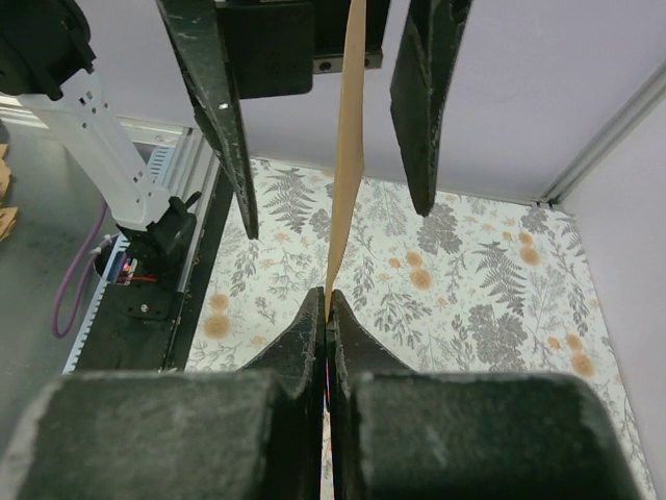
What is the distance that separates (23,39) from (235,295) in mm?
416

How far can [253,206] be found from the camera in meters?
0.17

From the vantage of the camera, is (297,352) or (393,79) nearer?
(297,352)

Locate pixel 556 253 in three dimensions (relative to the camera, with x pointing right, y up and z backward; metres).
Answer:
(0.446, -0.004, -0.803)

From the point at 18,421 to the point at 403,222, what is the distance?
66.1 centimetres

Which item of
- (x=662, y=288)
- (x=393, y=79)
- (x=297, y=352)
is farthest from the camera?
(x=662, y=288)

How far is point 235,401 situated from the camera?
3.3 cm

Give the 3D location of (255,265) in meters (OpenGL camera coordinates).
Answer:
(-0.128, -0.023, -0.689)

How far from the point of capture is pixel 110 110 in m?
0.43

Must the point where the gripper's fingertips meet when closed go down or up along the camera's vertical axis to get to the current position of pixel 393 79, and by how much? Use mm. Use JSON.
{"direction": "up", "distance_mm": 99}

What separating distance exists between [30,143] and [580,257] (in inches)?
42.31

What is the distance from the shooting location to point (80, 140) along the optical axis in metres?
0.42

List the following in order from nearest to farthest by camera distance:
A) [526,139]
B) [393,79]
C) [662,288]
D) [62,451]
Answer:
[62,451]
[393,79]
[662,288]
[526,139]

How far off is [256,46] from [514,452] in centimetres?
18.8

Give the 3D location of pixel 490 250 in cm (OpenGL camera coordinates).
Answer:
(30.6, 0.2, -78.2)

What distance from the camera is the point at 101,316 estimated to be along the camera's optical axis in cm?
60.0

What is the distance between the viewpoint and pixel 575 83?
0.69 m

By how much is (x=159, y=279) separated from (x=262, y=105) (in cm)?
37.6

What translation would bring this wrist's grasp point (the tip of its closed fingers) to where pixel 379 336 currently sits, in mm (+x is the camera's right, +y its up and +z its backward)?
(79, -120, -505)

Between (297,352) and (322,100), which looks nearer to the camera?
(297,352)

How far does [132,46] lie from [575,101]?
2.552 feet

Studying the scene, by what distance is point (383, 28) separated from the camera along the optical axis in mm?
200

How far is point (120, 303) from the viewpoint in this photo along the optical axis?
612 millimetres

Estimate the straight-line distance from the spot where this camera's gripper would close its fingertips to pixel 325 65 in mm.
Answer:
125

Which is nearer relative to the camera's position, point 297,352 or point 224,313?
point 297,352

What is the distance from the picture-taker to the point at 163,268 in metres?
0.62

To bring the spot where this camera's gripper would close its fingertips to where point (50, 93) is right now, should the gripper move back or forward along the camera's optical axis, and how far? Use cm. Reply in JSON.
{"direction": "forward", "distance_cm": 21.4}
